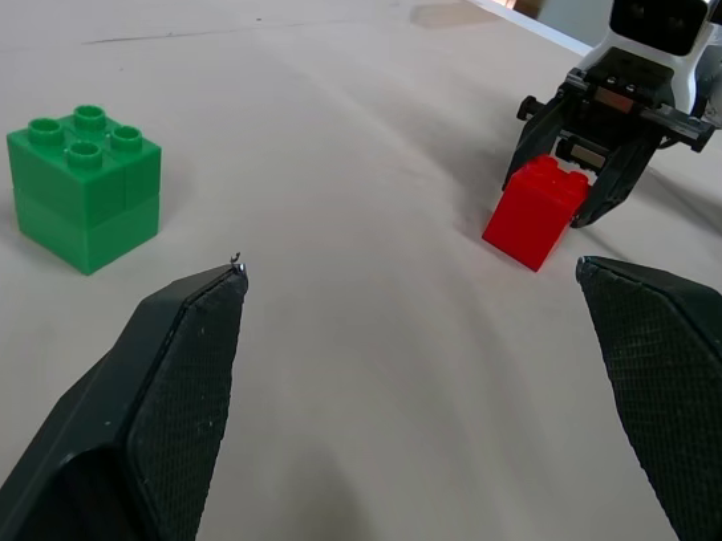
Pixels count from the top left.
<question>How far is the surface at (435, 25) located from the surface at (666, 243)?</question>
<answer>Straight line: 13.9 inches.</answer>
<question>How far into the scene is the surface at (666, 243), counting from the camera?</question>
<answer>Its depth is about 12.3 inches.</answer>
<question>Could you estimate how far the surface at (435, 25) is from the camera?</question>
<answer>About 21.5 inches from the camera.</answer>
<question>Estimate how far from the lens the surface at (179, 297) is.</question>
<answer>I'd say 3.1 inches.</answer>
